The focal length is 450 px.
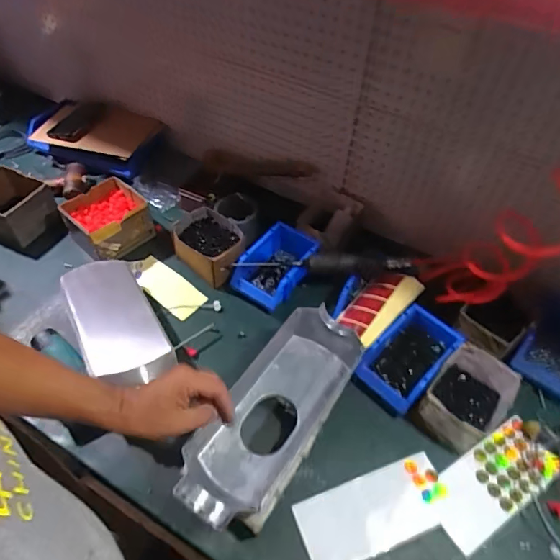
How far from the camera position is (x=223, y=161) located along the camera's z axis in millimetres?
1150

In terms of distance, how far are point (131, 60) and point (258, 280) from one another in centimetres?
72.4

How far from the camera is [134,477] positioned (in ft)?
2.411

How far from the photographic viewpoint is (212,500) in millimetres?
620

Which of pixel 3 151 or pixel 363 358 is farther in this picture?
pixel 3 151

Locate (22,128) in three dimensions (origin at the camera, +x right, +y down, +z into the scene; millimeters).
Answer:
(-740, -436, 1282)

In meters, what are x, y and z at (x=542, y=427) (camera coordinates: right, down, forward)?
(0.450, 0.254, 0.765)

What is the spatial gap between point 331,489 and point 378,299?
35.0 centimetres

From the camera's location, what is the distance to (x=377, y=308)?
2.808 feet

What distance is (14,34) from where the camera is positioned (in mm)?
1379

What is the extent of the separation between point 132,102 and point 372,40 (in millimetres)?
819

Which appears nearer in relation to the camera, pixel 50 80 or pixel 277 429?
pixel 277 429

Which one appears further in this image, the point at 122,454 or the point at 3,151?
the point at 3,151

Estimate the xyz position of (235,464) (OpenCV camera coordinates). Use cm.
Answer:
(-6.8, 27.8, 67.0)

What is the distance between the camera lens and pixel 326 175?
40.57 inches

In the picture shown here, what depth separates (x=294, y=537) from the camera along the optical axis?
668 mm

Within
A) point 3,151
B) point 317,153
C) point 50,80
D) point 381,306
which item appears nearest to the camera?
point 381,306

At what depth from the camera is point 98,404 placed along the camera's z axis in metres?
0.494

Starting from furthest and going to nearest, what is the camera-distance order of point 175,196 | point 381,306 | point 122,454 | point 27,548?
point 175,196
point 381,306
point 122,454
point 27,548

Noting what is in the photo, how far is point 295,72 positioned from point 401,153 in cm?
26.9

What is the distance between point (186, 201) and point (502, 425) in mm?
842

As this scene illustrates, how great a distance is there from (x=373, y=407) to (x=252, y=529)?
0.300m

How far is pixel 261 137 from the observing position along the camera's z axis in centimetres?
106.6
